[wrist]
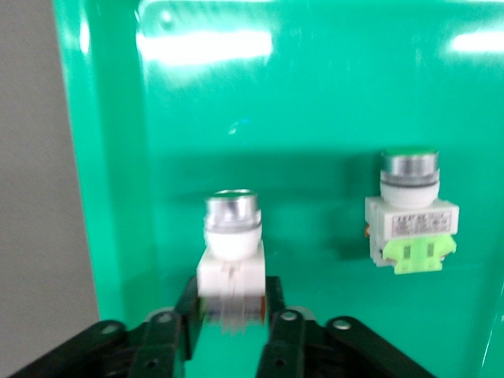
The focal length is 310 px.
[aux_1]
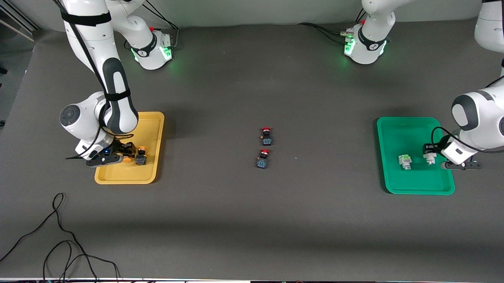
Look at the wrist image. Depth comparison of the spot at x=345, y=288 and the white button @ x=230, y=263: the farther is the spot at x=345, y=288.
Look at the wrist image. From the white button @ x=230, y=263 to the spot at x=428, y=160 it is 0.107 metres.
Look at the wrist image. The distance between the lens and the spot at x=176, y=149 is 0.169 metres.
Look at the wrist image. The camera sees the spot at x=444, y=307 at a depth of 0.196 metres.
